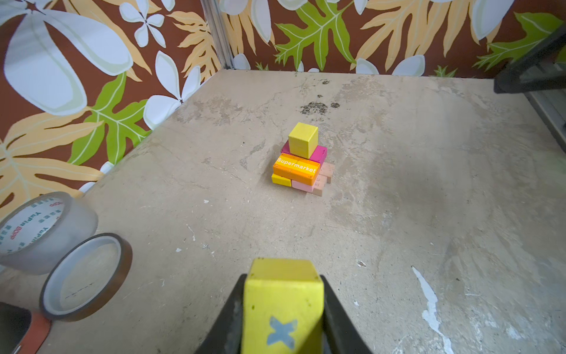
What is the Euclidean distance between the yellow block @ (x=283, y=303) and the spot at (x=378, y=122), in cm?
37.2 centimetres
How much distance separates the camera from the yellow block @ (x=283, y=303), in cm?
7.1 centimetres
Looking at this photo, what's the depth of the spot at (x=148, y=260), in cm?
25.5 centimetres
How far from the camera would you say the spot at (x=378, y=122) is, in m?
0.367 metres
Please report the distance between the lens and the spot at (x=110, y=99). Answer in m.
0.388 metres
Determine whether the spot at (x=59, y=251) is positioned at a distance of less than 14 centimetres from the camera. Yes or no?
no
